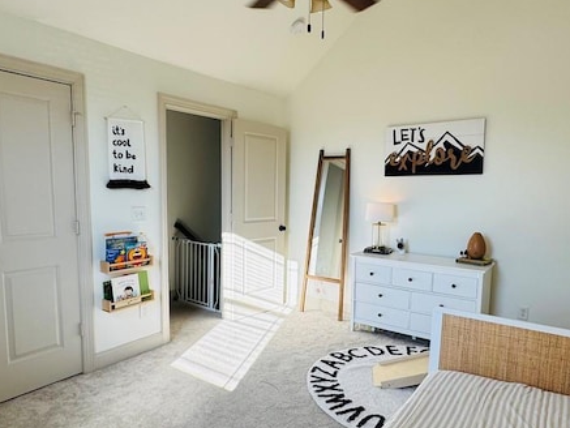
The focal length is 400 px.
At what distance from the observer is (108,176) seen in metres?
3.06

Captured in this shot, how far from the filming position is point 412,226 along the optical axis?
395 centimetres

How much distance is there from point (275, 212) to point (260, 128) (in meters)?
0.94

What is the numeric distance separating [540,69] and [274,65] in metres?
2.38

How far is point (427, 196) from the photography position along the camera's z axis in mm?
3864

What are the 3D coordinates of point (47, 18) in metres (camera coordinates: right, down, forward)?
(-1.53, -1.25, 2.65)

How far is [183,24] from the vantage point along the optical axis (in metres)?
3.18

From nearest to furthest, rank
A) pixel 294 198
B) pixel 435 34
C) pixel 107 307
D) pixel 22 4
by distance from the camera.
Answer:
pixel 22 4 → pixel 107 307 → pixel 435 34 → pixel 294 198

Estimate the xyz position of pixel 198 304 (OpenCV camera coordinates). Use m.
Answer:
(-1.02, 1.08, 4.67)

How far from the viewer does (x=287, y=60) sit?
4206 mm

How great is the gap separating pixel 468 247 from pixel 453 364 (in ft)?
5.86

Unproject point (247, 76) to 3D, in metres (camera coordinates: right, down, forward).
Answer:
(-0.38, -1.38, 4.13)

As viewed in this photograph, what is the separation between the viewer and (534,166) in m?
3.35

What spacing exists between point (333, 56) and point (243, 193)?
1.77 m

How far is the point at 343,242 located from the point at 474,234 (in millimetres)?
1320

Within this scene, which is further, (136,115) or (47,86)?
(136,115)

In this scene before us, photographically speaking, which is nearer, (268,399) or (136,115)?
(268,399)

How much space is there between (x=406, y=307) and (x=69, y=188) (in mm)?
2921

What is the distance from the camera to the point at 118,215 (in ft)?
10.3

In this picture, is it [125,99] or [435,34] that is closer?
[125,99]

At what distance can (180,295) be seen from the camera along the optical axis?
4.88m

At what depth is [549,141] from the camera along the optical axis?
3278 mm

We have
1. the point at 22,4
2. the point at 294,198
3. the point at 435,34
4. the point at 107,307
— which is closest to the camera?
the point at 22,4
